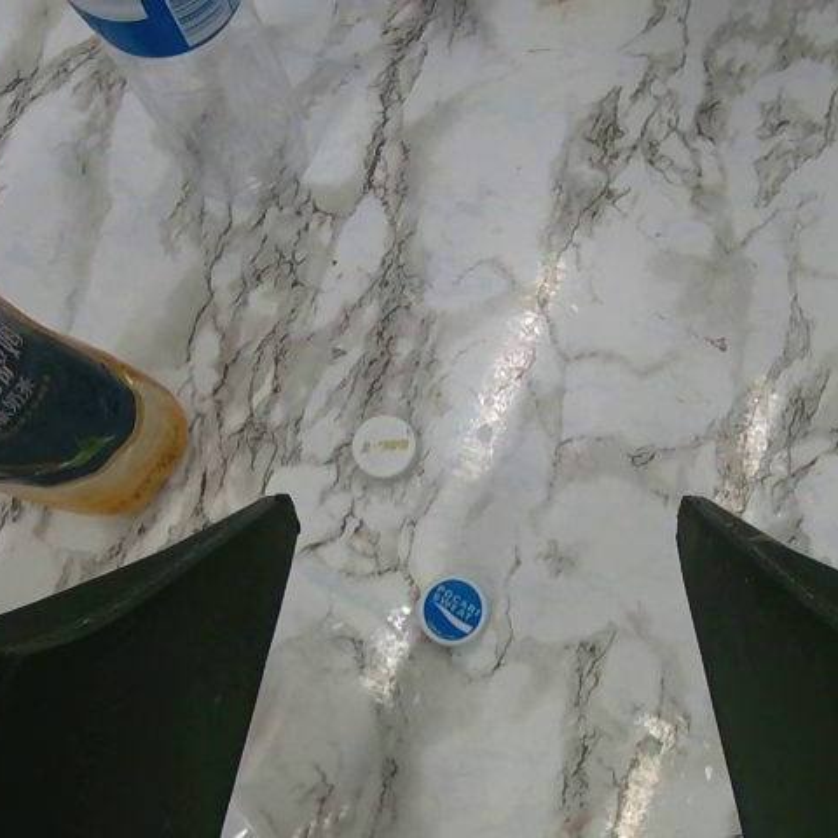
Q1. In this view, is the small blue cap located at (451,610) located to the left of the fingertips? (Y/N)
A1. Y

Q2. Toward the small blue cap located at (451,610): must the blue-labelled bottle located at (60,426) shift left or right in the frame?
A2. right

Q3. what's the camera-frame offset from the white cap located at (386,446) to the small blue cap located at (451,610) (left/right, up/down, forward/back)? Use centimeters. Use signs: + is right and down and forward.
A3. [3.0, 6.8, -2.0]

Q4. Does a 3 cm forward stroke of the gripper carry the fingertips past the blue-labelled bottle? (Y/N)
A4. N

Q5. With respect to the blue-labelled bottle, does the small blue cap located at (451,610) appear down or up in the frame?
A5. down

